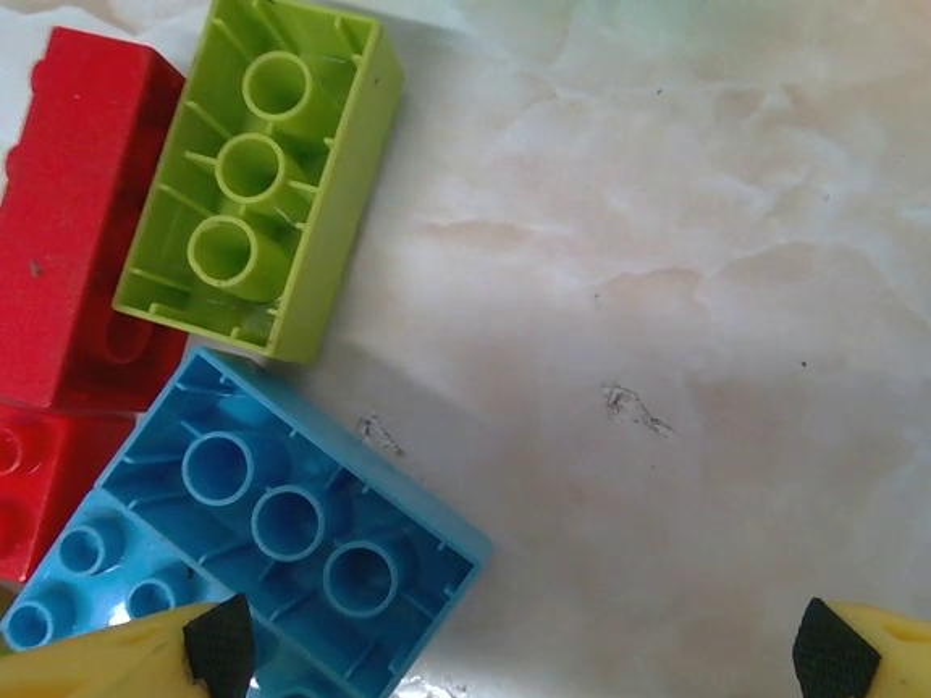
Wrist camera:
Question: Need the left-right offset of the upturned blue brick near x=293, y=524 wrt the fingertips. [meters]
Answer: 0.042 m to the left, approximately.

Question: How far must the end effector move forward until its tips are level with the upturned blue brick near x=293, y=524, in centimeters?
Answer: Approx. 2.6 cm.

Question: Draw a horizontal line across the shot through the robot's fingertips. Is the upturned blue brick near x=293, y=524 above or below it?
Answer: The upturned blue brick near x=293, y=524 appears above the robot's fingertips in the shot.

